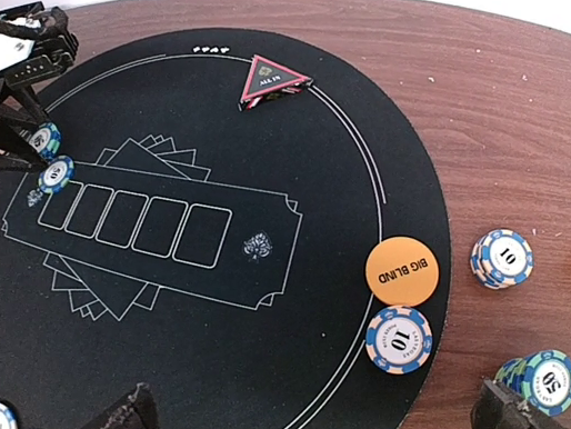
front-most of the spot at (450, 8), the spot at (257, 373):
the spot at (257, 373)
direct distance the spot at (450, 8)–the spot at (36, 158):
476mm
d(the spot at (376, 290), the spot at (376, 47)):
254mm
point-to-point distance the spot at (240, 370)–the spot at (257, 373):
11mm
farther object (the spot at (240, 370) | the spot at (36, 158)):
the spot at (36, 158)
